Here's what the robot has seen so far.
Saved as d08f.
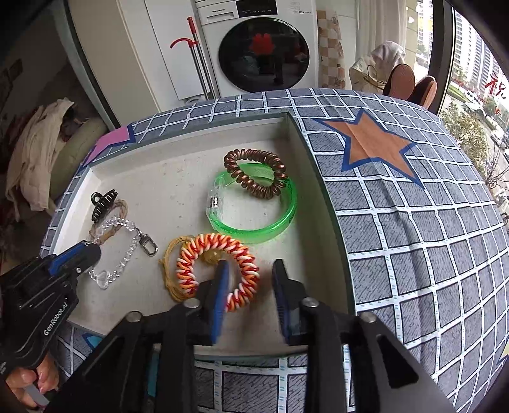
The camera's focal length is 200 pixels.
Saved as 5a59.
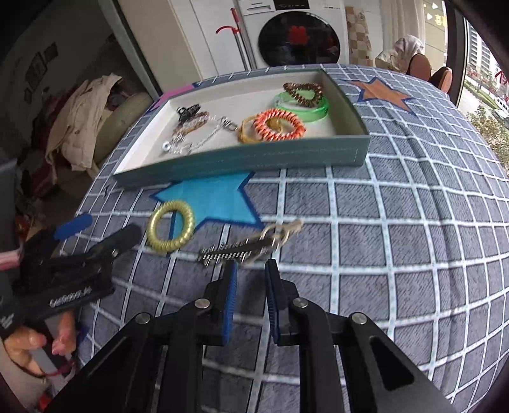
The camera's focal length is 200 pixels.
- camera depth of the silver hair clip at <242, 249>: 5.5 inches
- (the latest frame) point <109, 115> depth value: 30.8 inches
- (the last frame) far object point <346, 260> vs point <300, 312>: point <346, 260>
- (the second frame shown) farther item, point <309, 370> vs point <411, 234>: point <411, 234>
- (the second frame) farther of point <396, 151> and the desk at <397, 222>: point <396, 151>
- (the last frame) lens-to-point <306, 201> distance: 6.0 inches
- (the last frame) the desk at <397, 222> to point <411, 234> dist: 0.6 inches
